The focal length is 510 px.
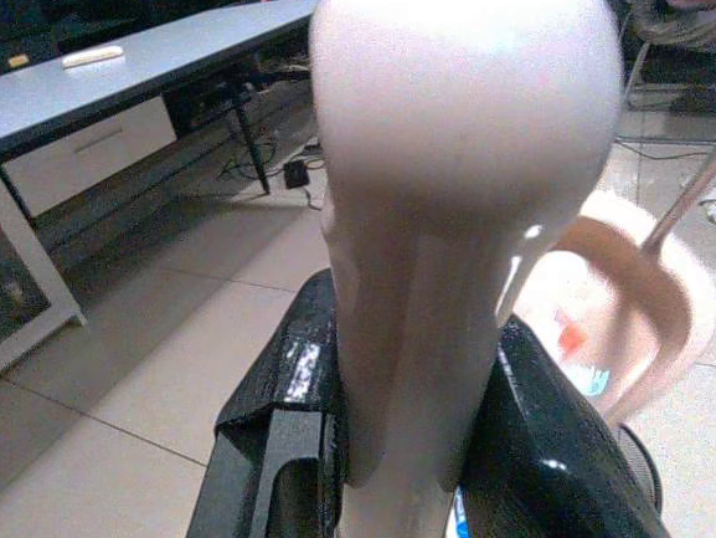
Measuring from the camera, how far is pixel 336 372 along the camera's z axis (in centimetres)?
6.8

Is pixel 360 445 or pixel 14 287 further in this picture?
pixel 14 287

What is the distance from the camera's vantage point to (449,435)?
2.65 inches

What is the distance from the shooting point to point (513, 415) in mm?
64

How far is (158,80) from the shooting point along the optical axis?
775mm

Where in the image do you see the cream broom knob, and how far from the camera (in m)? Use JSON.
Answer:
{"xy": [467, 149], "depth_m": 0.055}

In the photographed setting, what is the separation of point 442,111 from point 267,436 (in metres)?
0.043

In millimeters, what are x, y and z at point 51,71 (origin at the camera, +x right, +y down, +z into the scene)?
(-642, -413, 1042)

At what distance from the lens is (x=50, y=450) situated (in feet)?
3.273

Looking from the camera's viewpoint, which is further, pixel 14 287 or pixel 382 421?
pixel 14 287

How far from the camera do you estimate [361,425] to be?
0.067 metres

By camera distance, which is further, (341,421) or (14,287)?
(14,287)

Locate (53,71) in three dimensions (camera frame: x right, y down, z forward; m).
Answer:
(-0.632, -0.410, 1.034)

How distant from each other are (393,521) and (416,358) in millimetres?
39

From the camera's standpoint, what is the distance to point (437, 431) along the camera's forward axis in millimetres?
66

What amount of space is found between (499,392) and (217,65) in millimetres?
927

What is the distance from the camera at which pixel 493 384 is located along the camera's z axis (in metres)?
0.069

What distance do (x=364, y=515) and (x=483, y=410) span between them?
2.8 cm
